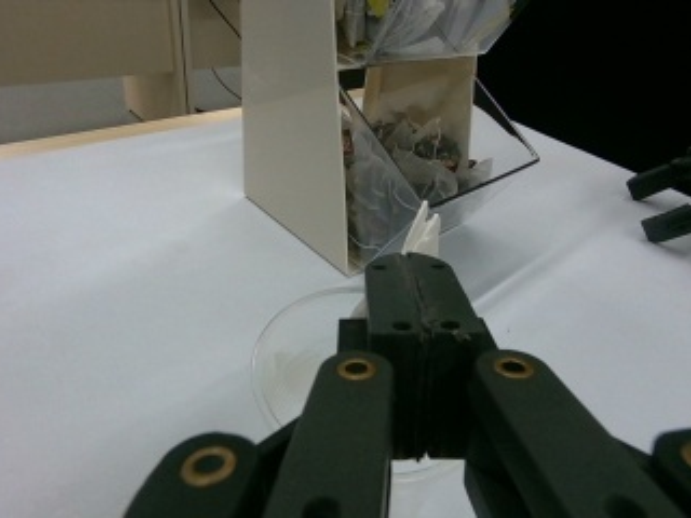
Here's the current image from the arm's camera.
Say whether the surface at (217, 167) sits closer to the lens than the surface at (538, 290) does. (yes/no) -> No
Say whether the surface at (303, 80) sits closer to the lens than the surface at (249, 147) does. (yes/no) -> Yes
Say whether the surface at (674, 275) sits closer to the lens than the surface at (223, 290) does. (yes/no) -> No
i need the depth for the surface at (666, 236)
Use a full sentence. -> The depth of the surface at (666, 236) is 387 millimeters.
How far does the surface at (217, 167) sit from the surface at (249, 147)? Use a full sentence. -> The distance of the surface at (249, 147) from the surface at (217, 167) is about 81 millimeters.
